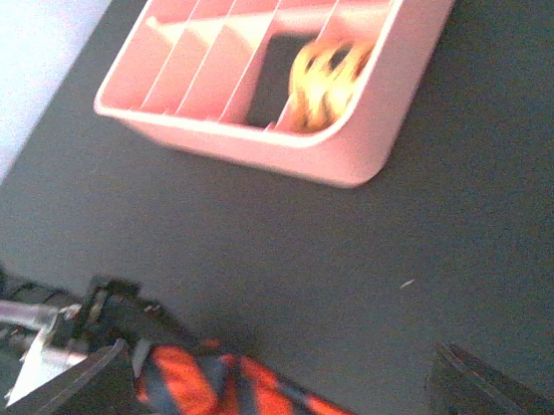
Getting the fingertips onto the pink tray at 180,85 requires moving one hundred three millimetres left, thirty millimetres up and three hundred sixty-three millimetres forward.
